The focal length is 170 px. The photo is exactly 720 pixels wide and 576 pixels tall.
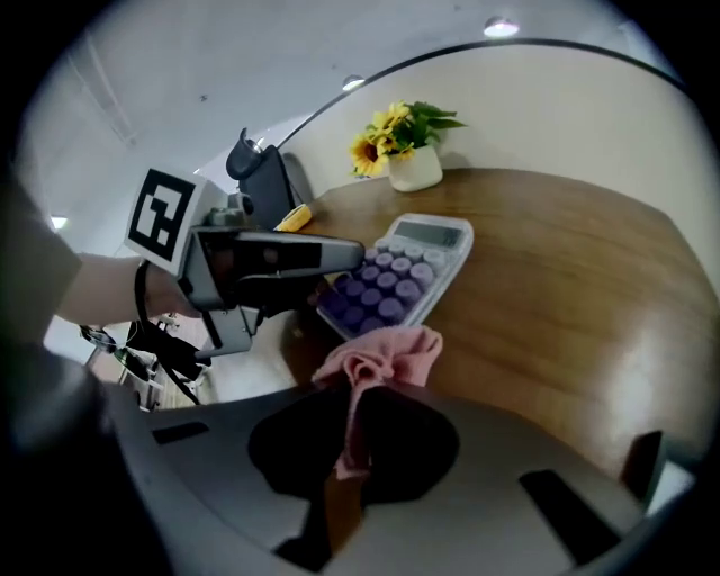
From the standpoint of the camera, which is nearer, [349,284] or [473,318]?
[473,318]

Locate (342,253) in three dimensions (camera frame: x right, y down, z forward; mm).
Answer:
(-16, -31, 139)

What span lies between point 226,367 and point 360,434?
0.705ft

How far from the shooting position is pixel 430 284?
0.12 metres

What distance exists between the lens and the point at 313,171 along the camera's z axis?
0.61m

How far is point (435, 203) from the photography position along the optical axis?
0.25 m

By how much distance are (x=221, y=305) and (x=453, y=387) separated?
0.541ft

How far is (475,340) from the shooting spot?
106 mm

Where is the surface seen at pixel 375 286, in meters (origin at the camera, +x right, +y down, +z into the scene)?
(0.011, -0.003, 0.138)

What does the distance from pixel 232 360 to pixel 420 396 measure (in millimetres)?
247

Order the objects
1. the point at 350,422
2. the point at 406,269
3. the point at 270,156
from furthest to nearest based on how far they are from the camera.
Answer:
the point at 270,156
the point at 406,269
the point at 350,422

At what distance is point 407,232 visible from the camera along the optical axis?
0.589ft

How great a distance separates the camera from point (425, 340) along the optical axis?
116 millimetres

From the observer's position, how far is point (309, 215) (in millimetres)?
423

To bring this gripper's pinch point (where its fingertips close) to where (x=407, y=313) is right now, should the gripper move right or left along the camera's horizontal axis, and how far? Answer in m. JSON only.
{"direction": "right", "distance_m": 0.040}

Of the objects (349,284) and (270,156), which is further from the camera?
(270,156)

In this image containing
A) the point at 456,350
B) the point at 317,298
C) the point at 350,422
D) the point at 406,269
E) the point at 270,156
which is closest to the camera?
the point at 350,422

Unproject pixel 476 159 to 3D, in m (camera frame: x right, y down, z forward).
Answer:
(0.257, -0.294, 0.281)

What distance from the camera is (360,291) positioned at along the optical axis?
13.8cm

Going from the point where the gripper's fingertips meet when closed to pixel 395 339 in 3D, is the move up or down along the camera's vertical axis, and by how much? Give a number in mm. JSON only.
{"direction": "up", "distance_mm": 19}

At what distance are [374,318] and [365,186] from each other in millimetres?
477

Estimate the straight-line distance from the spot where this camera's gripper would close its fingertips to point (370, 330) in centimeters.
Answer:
3.0

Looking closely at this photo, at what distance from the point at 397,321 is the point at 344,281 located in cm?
6.3

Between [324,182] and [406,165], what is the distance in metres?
0.48

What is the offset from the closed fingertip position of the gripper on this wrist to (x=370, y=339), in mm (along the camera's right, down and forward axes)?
(13, -20, 6)

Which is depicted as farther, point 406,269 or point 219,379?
point 219,379

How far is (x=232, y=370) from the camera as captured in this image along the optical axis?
0.18 meters
